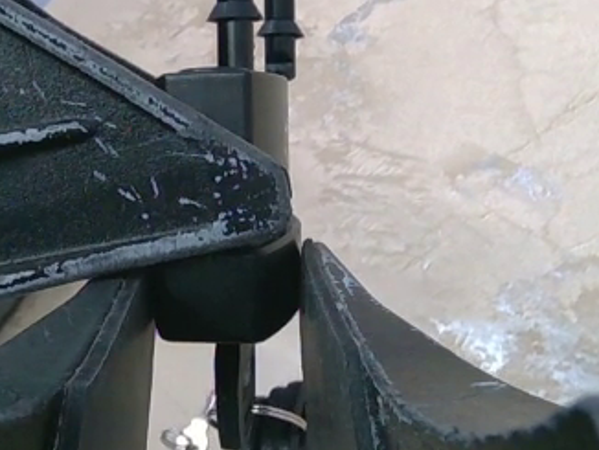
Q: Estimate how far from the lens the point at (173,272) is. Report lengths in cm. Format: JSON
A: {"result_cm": 12.8}
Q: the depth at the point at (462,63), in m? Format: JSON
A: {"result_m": 0.384}
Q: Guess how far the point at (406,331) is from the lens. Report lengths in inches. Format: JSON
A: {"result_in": 3.9}
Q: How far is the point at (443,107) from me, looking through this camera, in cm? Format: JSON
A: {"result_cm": 37.4}
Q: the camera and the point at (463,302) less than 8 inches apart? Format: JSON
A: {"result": false}
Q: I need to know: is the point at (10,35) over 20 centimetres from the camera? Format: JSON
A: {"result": false}
